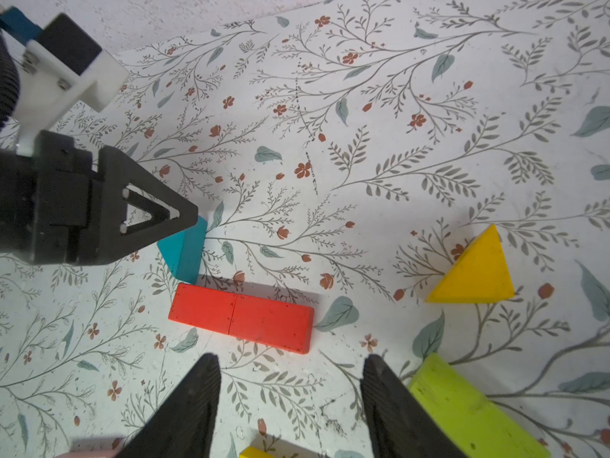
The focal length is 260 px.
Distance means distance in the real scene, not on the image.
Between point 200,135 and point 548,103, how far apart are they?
329 millimetres

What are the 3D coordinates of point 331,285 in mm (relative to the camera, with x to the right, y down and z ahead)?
(20, 41, 203)

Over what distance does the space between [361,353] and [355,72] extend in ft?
0.823

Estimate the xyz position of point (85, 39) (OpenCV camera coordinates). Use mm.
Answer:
(-143, -115, 156)

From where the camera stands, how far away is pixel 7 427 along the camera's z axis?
23.3cm

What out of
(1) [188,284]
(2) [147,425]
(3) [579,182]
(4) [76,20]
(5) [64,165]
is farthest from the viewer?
(4) [76,20]

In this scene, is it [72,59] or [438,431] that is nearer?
[438,431]

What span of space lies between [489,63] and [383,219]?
0.164m

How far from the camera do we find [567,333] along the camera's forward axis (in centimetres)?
16.0

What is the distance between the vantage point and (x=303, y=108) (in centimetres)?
27.2

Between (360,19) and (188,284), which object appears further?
(360,19)

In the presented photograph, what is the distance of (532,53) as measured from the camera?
227 mm

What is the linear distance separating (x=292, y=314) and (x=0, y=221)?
6.75 inches

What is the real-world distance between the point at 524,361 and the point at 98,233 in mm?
255

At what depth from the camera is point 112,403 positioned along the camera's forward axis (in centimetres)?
21.5

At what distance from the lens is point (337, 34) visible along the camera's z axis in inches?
11.69

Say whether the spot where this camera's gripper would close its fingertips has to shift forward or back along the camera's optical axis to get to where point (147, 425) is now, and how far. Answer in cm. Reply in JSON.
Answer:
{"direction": "back", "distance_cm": 3.3}

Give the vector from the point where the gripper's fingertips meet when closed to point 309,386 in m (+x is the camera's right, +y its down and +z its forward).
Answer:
(0.008, 0.055, 0.087)

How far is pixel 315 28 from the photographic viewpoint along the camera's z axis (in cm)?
31.0

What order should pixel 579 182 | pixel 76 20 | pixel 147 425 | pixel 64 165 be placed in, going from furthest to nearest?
pixel 76 20 > pixel 579 182 > pixel 64 165 > pixel 147 425

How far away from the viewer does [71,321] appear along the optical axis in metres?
0.256

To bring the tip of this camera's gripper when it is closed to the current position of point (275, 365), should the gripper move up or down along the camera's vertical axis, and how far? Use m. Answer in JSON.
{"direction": "down", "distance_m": 0.046}

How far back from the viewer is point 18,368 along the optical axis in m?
0.254

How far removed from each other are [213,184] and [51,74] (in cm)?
14.2

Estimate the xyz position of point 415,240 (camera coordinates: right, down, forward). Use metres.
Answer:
(0.083, 0.008, 0.199)

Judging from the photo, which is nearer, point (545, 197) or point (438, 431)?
point (438, 431)

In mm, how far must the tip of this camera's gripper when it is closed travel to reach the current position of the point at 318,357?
100
